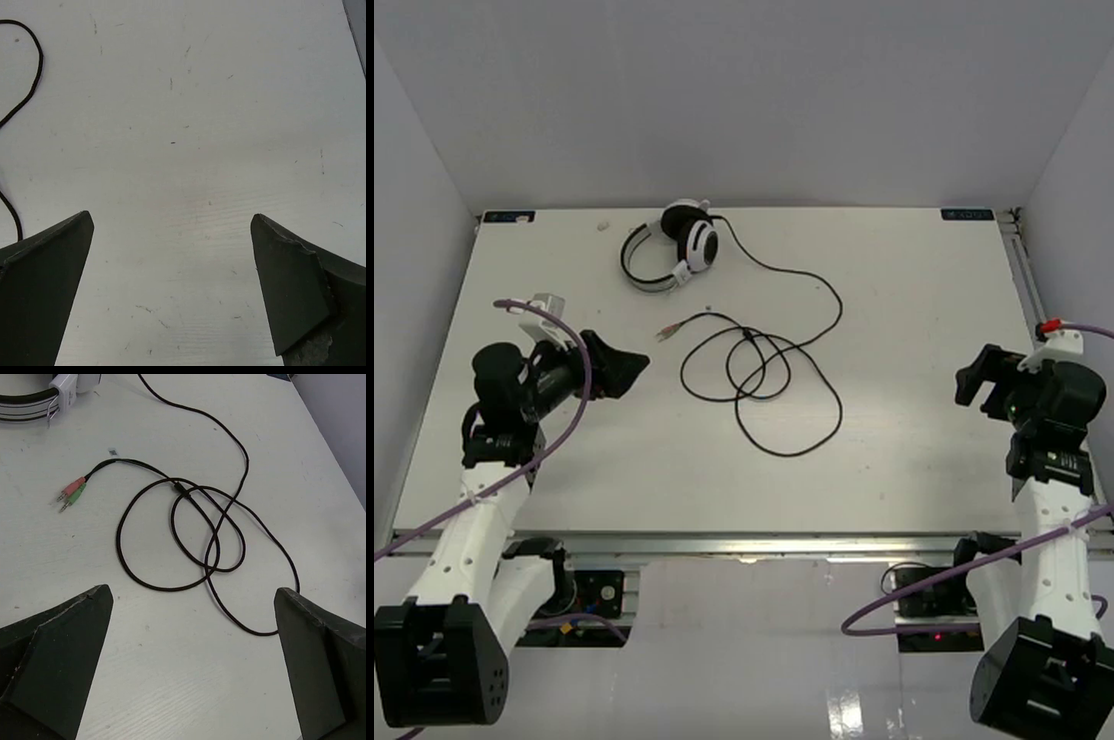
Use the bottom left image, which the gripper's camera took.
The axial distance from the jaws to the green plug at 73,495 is 183 millimetres.
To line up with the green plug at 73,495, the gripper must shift left.
